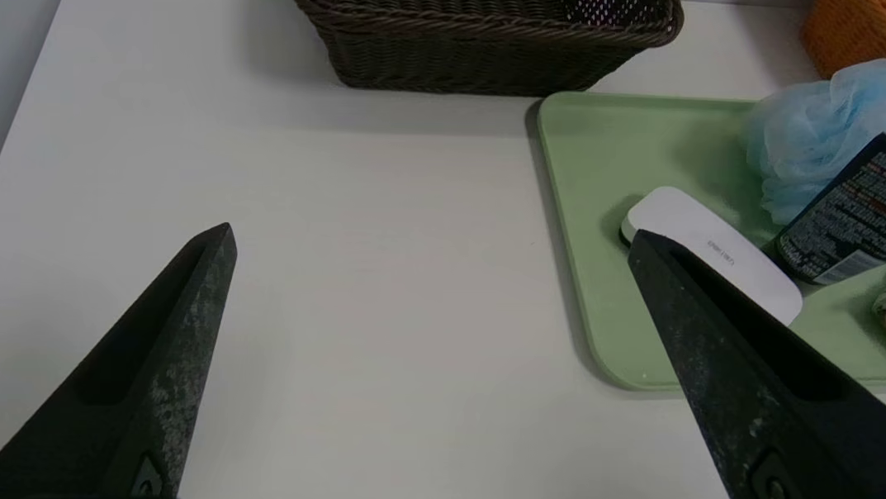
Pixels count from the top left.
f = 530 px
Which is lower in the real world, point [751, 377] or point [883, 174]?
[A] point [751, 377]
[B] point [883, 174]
[B]
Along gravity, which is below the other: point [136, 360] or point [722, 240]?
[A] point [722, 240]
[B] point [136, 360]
[A]
